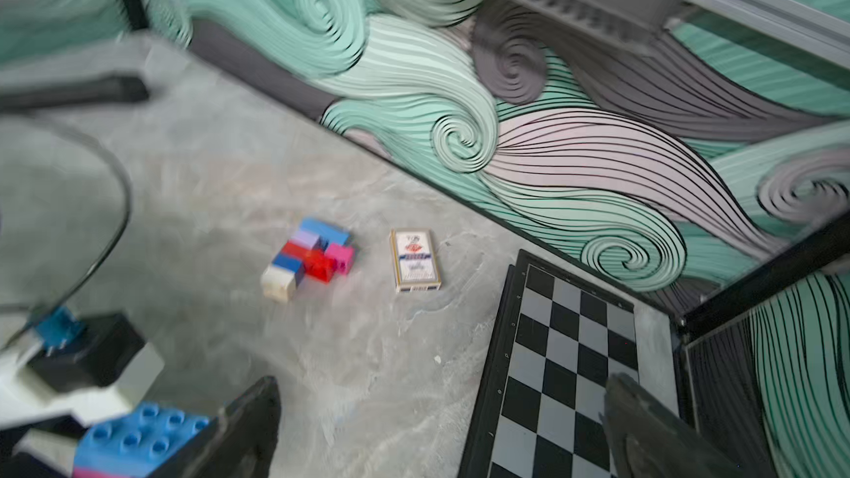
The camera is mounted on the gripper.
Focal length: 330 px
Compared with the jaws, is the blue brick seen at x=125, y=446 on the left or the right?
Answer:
In this image, the blue brick seen at x=125, y=446 sits on the gripper's left.
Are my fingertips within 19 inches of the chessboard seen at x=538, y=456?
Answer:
yep
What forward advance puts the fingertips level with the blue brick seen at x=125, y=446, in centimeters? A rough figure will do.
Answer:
To be level with the blue brick seen at x=125, y=446, the gripper must still advance 6 centimeters.
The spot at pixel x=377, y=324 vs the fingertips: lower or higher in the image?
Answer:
In the image, the spot at pixel x=377, y=324 appears higher than the fingertips.
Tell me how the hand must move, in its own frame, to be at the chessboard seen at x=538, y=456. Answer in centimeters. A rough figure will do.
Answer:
In the end effector's own frame, reaching the chessboard seen at x=538, y=456 takes a move of 10 centimeters to the right, 26 centimeters down and 13 centimeters forward.
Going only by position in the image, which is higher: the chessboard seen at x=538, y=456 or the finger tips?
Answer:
The finger tips are higher in the image.
